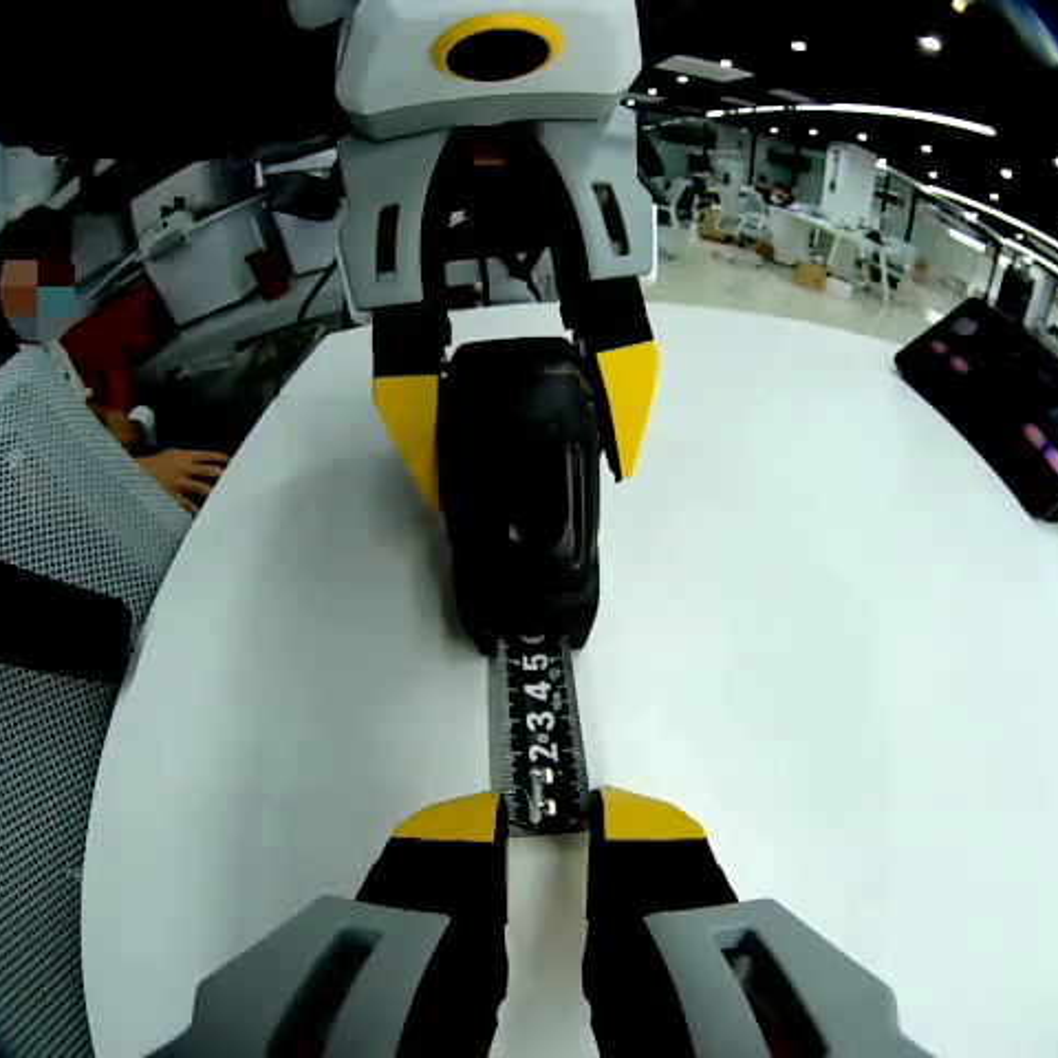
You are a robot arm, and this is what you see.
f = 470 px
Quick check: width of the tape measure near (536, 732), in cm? 2.6 cm
